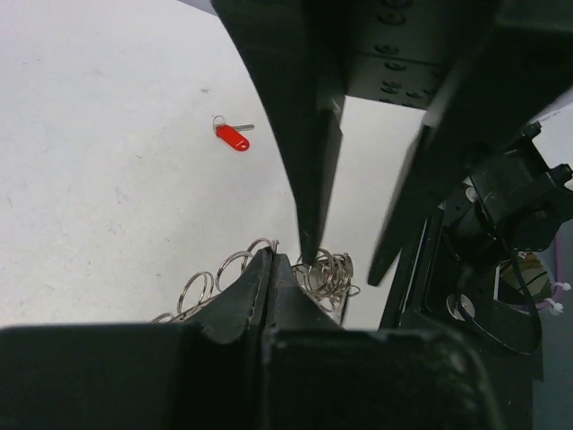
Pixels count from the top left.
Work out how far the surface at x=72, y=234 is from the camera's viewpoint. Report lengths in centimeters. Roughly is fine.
Roughly 33 centimeters.
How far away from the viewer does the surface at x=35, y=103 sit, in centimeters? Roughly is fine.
Its depth is about 42 centimeters.
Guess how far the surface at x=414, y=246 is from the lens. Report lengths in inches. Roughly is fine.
About 16 inches.
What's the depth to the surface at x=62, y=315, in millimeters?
It's about 293 millimeters away.
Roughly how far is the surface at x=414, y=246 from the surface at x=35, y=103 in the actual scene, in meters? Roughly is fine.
Somewhere around 0.48 meters.
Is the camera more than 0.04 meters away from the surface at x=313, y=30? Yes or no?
yes
